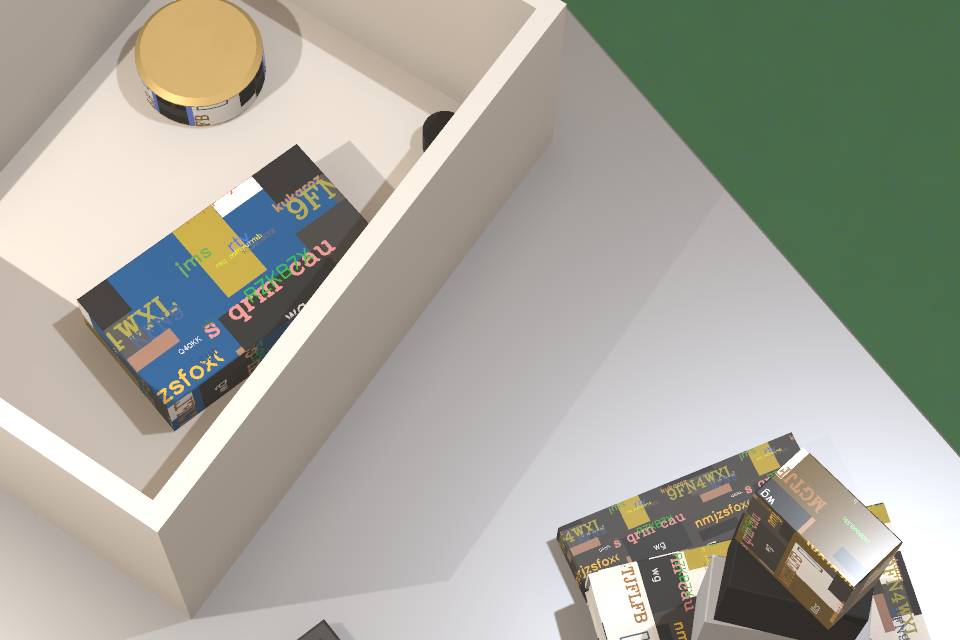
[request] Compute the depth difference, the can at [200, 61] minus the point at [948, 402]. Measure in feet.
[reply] -2.7 ft
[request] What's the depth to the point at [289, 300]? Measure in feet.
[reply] 4.3 ft
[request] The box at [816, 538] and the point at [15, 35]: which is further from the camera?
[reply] the point at [15, 35]
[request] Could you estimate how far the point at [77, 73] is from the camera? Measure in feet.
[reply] 4.7 ft
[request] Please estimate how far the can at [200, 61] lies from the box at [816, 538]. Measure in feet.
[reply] 1.9 ft
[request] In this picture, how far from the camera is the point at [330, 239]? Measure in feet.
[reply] 4.4 ft
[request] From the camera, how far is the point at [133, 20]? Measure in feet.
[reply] 4.8 ft
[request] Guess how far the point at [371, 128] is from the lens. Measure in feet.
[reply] 4.7 ft
